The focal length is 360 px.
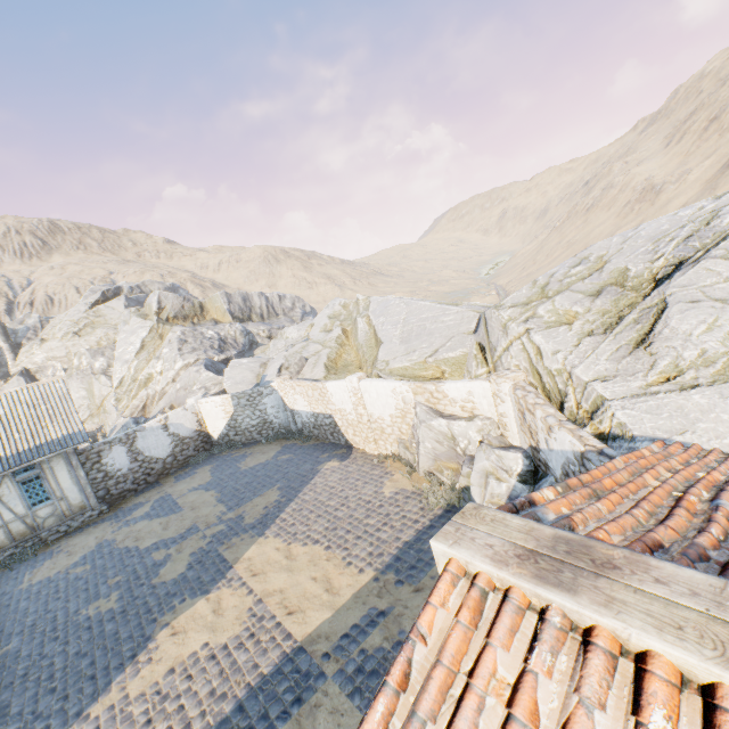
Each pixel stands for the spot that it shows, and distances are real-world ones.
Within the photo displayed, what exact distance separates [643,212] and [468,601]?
67.0 meters

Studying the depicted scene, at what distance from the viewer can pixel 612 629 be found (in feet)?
4.90

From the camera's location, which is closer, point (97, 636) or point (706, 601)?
point (706, 601)

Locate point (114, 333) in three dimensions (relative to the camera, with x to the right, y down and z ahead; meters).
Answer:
(-27.72, -3.47, 40.41)

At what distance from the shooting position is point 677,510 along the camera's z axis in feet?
7.97

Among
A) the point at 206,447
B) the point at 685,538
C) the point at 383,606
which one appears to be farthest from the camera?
the point at 206,447

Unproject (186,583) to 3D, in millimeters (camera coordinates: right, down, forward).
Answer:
(-4864, 5983, 9945)

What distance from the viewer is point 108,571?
460 inches

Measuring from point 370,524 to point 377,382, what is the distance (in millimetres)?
4928

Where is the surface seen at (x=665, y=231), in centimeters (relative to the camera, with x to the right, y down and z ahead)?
(907, -399, 1097)

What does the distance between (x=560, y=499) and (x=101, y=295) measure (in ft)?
186

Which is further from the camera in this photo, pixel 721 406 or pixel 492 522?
pixel 721 406

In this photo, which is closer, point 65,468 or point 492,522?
point 492,522

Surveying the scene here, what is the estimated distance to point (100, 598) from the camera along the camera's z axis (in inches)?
409

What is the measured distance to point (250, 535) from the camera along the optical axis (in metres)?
11.4

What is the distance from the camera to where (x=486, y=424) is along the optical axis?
9867 mm

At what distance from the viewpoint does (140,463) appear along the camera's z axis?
720 inches

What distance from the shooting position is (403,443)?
1296cm

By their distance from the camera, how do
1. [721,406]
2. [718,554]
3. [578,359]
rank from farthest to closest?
[578,359], [721,406], [718,554]

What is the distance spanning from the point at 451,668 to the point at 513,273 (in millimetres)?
80025

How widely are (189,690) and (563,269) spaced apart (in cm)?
1448

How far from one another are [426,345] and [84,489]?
16.5 m

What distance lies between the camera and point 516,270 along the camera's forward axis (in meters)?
74.1
